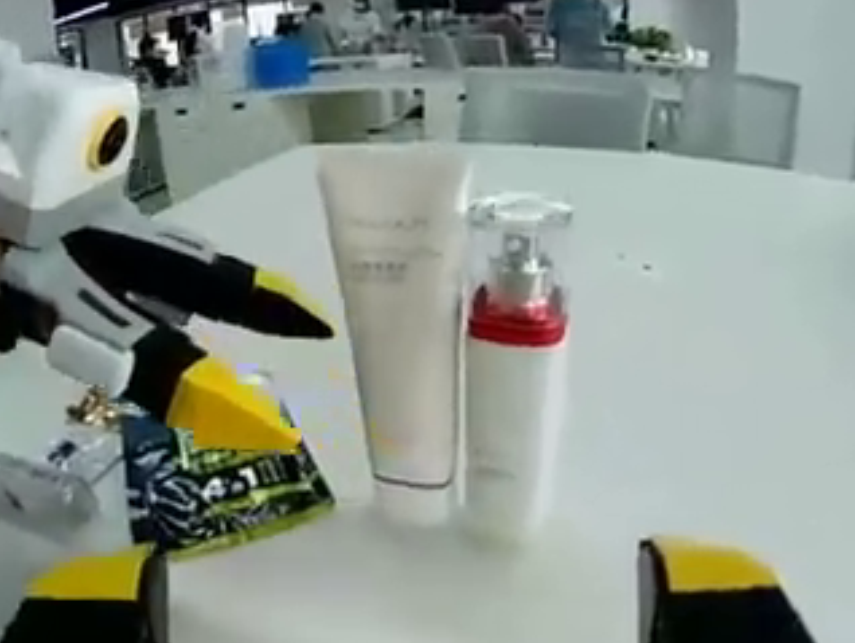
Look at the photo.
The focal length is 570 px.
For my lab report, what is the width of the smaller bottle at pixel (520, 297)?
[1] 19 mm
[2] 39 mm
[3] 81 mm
2

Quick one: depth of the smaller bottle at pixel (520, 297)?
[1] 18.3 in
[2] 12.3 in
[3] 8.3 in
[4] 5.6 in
3

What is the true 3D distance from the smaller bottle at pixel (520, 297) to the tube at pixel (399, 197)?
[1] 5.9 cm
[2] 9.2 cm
1

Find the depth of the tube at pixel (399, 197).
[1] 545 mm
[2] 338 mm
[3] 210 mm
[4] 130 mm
3

